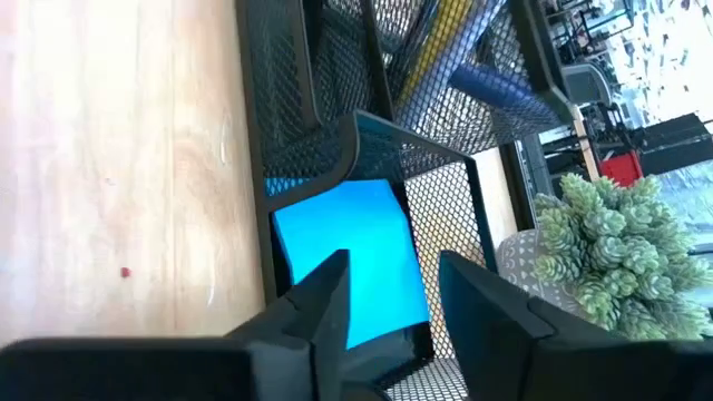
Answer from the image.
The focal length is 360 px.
Are my finger tips less than 12cm off from the green spiky plant ball @ (617, 243)? True or false?
=> false
